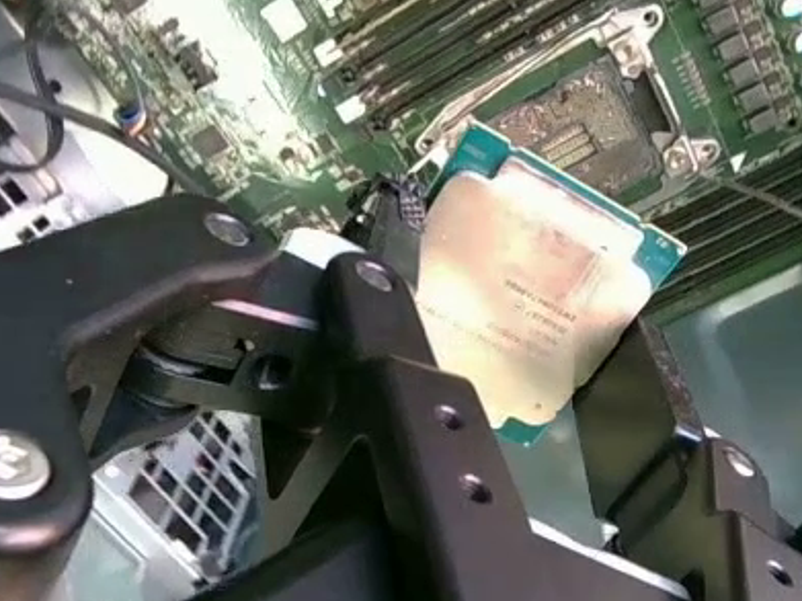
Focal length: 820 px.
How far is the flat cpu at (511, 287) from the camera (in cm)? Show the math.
Real size ≈ 4.3 cm
Opposite edges: (420, 231), (611, 348)
Apparent size = √((611 - 420)² + (348 - 231)²) = 224 px
Distance = focal length × real size / apparent size = 820 × 4.3 / 224 = 15.7 cm
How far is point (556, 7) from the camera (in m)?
0.291
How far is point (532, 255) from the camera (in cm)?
14.6
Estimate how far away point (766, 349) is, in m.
0.315
